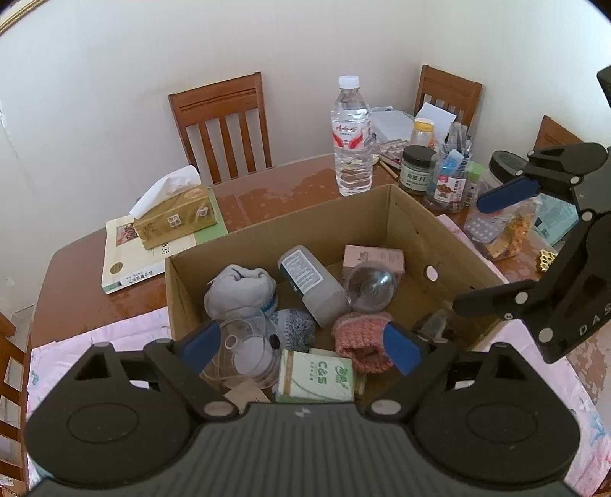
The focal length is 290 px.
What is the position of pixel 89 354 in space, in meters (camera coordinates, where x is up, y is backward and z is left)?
(-0.034, -0.075, 0.074)

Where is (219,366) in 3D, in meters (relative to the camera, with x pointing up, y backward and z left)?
(-0.100, -0.241, 0.076)

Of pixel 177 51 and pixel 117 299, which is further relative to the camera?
pixel 177 51

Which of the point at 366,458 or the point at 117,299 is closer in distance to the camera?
the point at 366,458

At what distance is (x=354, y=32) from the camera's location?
980 millimetres

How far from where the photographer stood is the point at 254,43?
0.904 metres

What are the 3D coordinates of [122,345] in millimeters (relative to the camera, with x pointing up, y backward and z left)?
(-120, -318, 245)

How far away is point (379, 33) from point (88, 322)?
1.514m

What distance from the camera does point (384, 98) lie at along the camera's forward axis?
1.262 m

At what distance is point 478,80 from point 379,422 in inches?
54.79

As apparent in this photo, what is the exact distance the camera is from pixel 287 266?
32.9cm

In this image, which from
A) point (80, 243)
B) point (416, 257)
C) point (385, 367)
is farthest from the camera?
point (80, 243)

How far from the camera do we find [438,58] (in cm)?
103.6

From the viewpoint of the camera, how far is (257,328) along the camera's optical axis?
24.9cm

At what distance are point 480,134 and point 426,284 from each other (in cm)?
110.5

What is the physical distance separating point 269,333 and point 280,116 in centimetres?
115.8

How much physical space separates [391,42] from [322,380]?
1.485 metres

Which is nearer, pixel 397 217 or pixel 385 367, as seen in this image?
pixel 385 367

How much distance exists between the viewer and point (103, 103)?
0.814 m

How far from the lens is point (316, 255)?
370mm

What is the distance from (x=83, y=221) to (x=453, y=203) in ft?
4.875

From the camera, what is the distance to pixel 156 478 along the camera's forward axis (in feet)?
0.115

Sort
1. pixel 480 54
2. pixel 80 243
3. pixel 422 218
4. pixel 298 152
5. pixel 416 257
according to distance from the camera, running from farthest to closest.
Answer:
pixel 298 152
pixel 480 54
pixel 80 243
pixel 416 257
pixel 422 218
